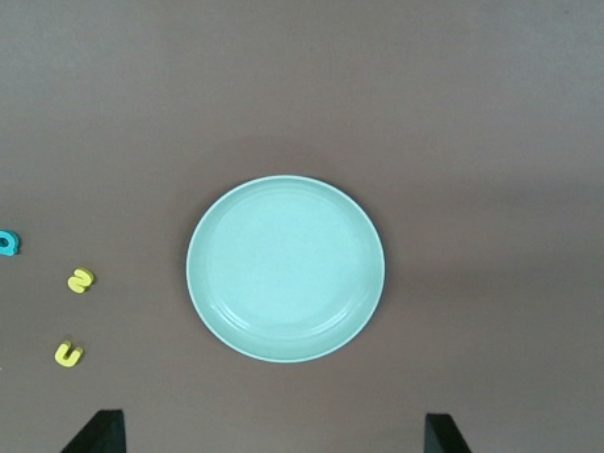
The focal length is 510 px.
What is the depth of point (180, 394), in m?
0.57
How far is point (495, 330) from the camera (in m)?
0.56
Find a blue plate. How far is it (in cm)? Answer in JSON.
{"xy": [285, 254], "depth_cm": 52.6}
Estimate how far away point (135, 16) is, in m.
0.46
